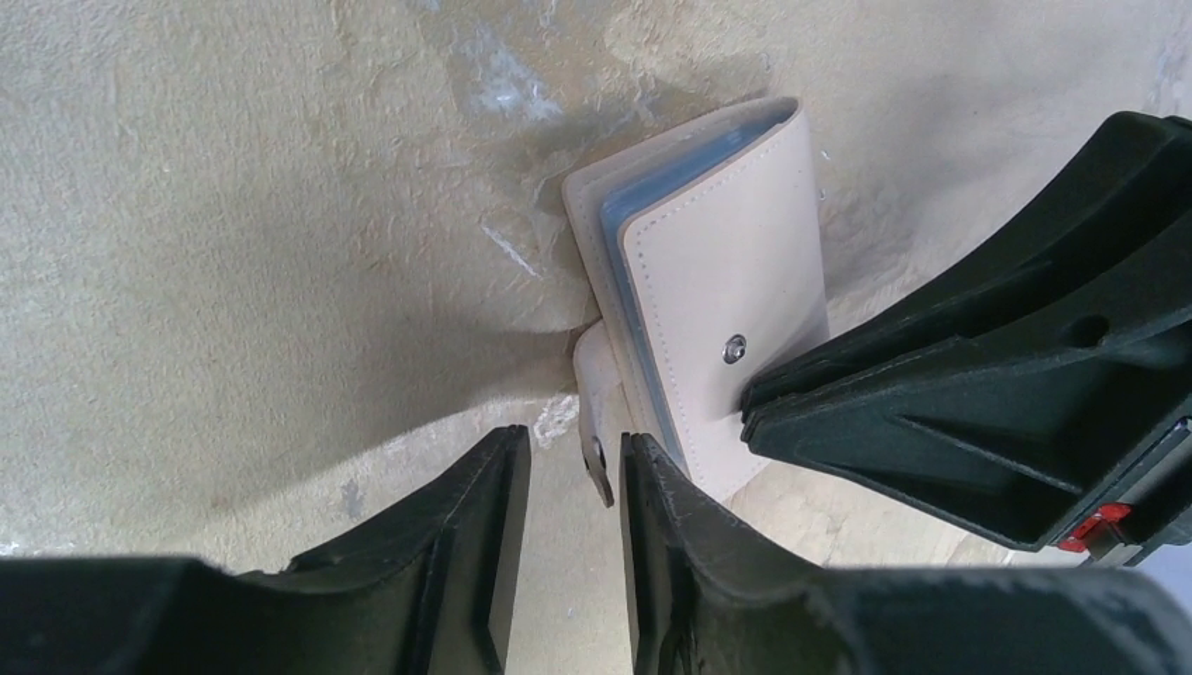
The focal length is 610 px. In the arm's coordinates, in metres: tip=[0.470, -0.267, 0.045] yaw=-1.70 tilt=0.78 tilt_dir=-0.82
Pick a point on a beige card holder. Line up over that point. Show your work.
Beige card holder: pixel (726, 312)
Spot straight below the gripper: (521, 405)
Error right in the image: about 0.048 m
Error up in the image: about 0.027 m
Image right, in the arm's axes = (cos(yaw), sin(yaw)) = (cos(-1.70), sin(-1.70)) = (-0.129, -0.992)
Image up, in the arm's axes = (-sin(yaw), cos(yaw)) = (0.992, -0.129)
Move = error right * image right + error up * image up = 0.048 * (-0.129, -0.992) + 0.027 * (0.992, -0.129) = (0.021, -0.051) m
New position = tip + move = (0.470, -0.267) + (0.021, -0.051) = (0.491, -0.318) m
Length of the move = sqrt(0.021^2 + (-0.051)^2) = 0.055 m
Already lined up (within 0.02 m)? 0.055 >= 0.02, so no
